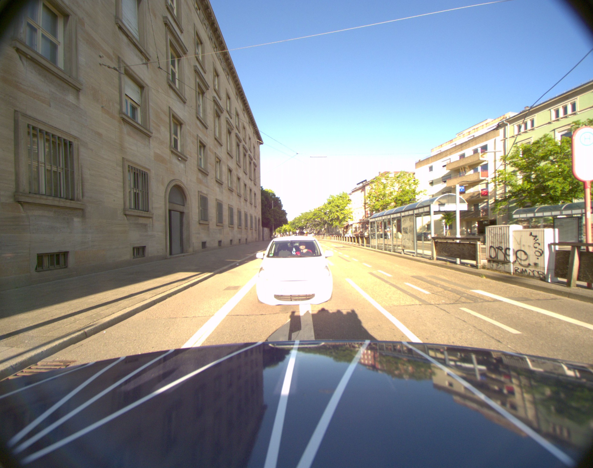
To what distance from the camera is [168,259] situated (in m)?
11.6

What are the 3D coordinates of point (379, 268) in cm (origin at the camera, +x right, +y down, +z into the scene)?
(363, 141, 922)

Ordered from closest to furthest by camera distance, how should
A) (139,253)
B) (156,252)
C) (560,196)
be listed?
(139,253) < (156,252) < (560,196)

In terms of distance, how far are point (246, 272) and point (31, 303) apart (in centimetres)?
596

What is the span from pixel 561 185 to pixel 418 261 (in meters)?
20.1

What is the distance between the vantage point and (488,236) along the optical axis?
672 cm

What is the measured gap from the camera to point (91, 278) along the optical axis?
24.0 feet

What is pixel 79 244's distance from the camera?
7.08m

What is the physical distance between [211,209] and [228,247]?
5256 millimetres

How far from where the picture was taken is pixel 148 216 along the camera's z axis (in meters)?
10.2

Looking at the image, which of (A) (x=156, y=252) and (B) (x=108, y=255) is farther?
(A) (x=156, y=252)

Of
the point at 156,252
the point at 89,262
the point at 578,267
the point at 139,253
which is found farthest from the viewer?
the point at 156,252

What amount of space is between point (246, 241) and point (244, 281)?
22.6 metres

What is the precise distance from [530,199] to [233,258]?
108 ft

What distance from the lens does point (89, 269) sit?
24.1 ft

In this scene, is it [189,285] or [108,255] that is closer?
[189,285]

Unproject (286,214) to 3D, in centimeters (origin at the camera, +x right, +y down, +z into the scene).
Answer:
(-339, -675, 6302)

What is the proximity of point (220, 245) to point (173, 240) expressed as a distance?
23.8ft

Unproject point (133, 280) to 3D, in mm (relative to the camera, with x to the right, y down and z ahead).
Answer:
(-5731, 1549, 7291)

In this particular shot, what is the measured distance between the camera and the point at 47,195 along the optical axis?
647cm

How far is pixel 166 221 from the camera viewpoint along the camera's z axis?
11.6 metres

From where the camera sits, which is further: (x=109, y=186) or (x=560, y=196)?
(x=560, y=196)

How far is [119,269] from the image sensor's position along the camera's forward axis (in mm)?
8613
